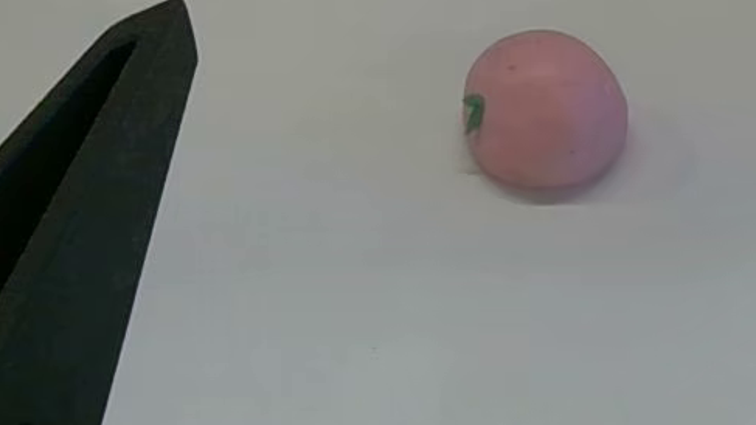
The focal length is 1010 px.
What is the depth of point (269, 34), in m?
0.460
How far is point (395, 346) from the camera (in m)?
0.324
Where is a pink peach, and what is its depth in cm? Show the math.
Pixel: (545, 98)
Opposite edges: (466, 110), (626, 110)
Apparent span = 626 - 466 = 160 px
Physical span ≈ 5.7 cm
Depth = focal length * physical span / apparent span = 1010 * 5.7 / 160 = 36.0 cm
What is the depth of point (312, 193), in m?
0.380
